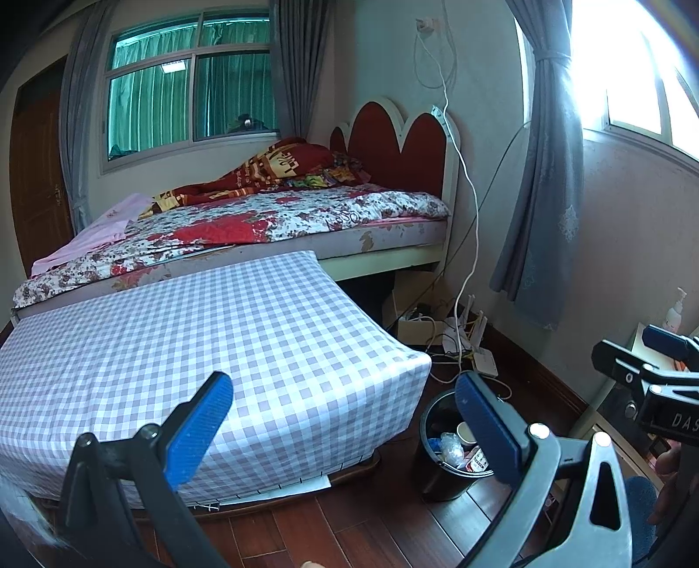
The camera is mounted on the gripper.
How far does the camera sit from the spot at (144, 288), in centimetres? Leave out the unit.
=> 60.4
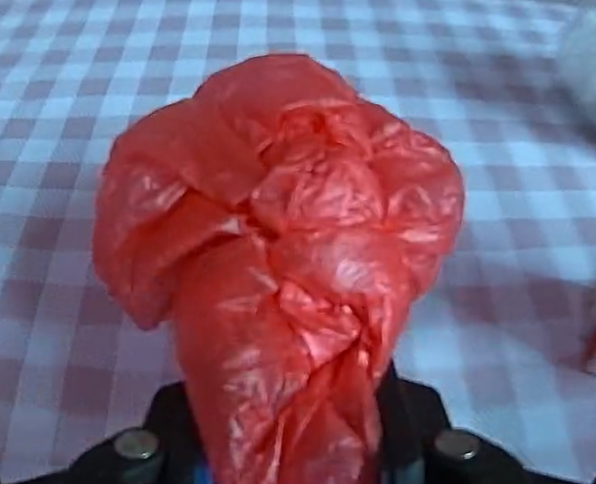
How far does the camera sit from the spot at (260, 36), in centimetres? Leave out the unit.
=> 26.6
